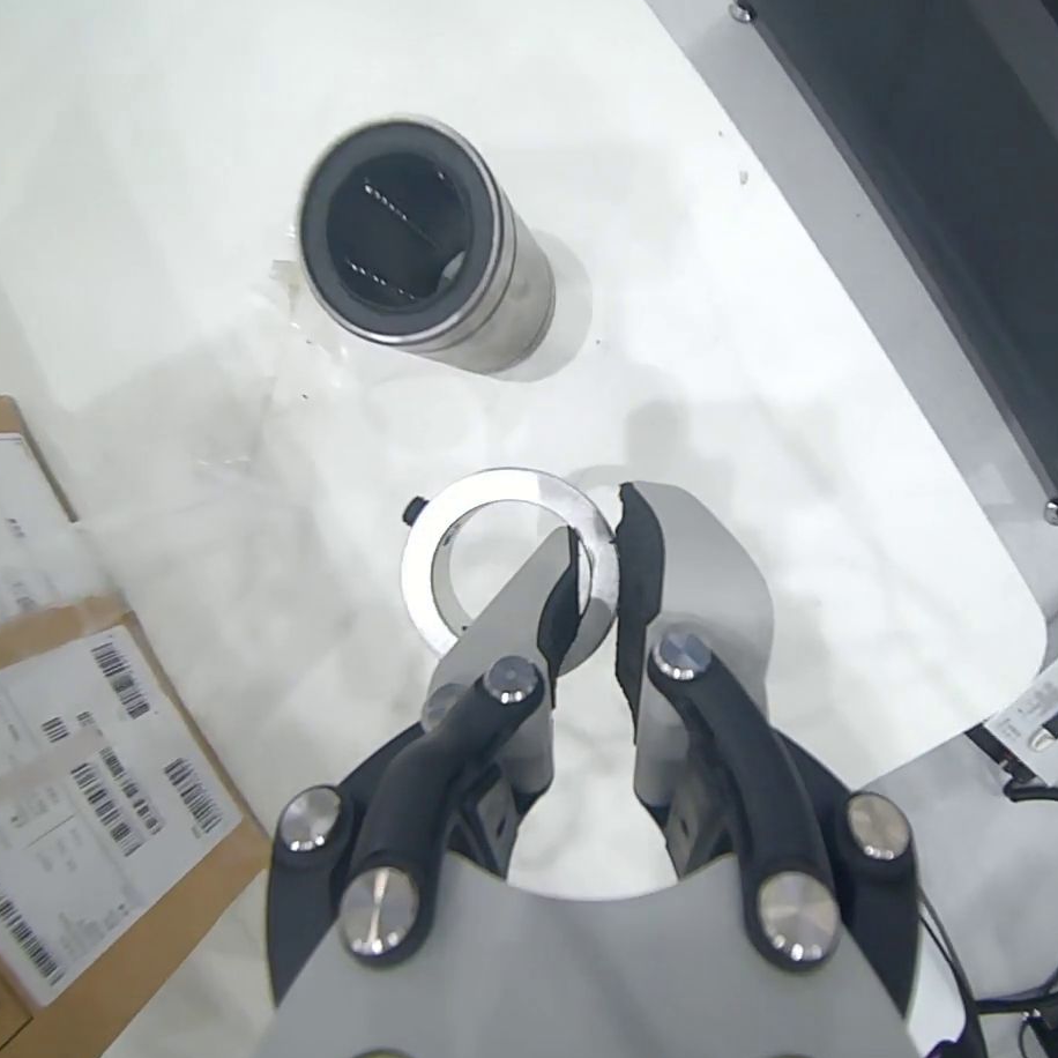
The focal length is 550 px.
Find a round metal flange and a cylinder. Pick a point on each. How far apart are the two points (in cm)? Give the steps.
Round metal flange: at (431, 624), depth ~ 12.3 cm
Cylinder: at (416, 251), depth ~ 16.3 cm
Difference in the image plane ~ 10.6 cm
Depth difference = 16.3 - 12.3 = 4.0 cm
Straight-line distance = sqrt(difference in the image plane**2 + depth difference**2) = sqrt(10.6**2 + 4.0**2) = 11.3 cm
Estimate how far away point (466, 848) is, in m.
0.07
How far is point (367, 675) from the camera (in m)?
0.23
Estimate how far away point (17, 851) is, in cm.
15.9
